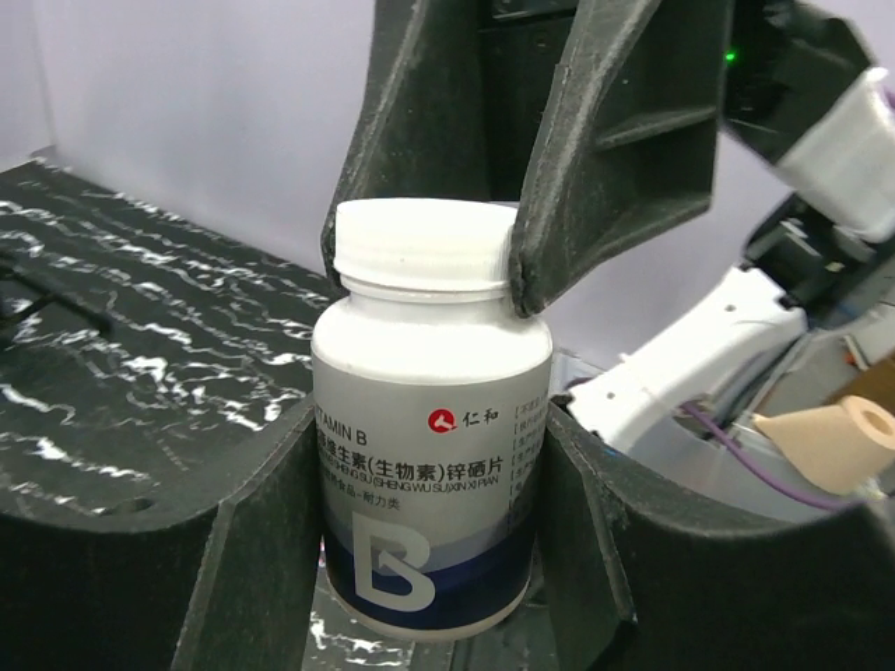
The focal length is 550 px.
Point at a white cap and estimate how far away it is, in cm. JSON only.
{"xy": [402, 243], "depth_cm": 9.3}
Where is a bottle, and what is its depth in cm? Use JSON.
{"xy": [434, 376], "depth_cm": 9.5}
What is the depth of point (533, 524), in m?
0.123
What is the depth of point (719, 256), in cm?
67.0
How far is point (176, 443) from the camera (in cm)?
52.0
